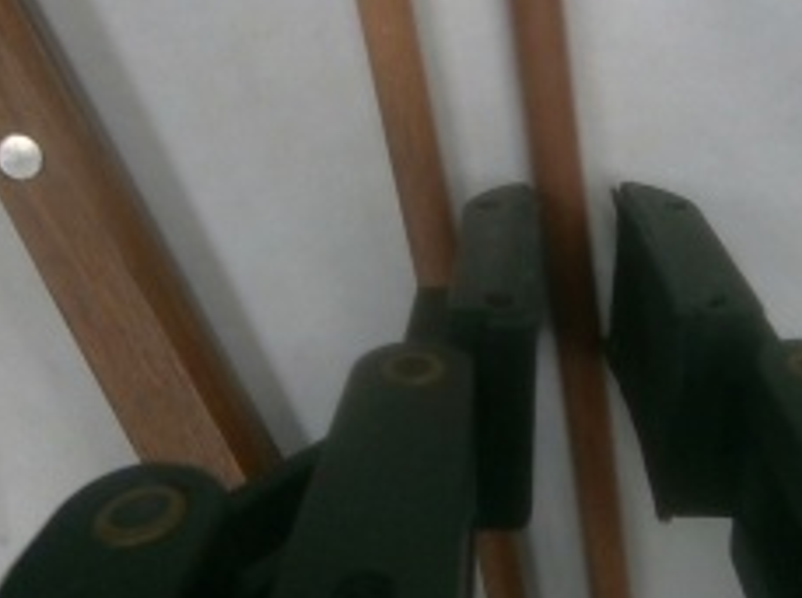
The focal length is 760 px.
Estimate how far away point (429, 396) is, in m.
0.06
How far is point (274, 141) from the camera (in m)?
0.11
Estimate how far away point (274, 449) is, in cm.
11.5
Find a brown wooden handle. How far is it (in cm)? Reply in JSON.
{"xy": [68, 194], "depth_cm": 10.1}
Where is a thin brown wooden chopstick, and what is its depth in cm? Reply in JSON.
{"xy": [530, 43], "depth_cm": 10.7}
